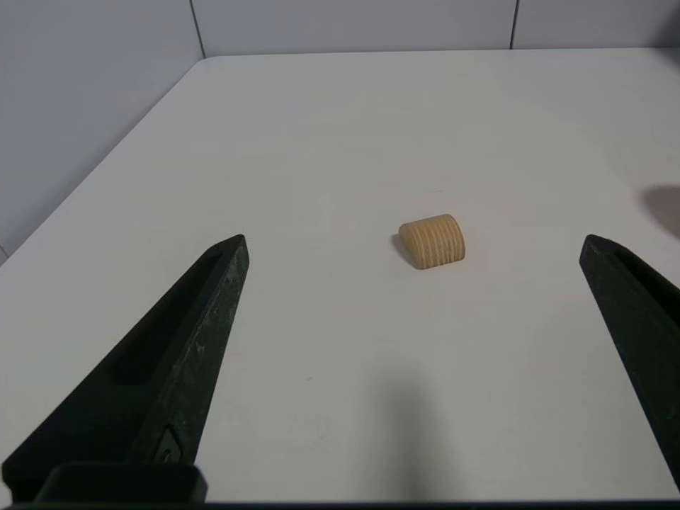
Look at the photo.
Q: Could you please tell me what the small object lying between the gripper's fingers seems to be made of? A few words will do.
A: Light brown wood
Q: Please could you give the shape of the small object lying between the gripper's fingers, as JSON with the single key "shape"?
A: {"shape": "cylinder"}
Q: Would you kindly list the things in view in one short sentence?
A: There is a small grooved wooden cylinder on a white surface, with two dark gripper fingers in front and pale grey panels behind.
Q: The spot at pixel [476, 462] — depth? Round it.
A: The distance between the lens and the spot at pixel [476, 462] is 0.21 meters.
